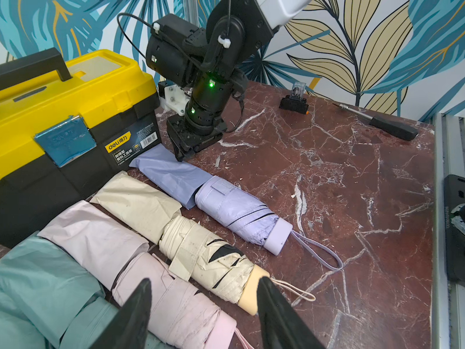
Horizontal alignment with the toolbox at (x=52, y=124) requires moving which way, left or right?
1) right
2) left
2
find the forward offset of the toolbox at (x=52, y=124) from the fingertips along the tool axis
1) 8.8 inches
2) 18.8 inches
1
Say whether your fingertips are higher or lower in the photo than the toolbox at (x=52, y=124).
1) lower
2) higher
1
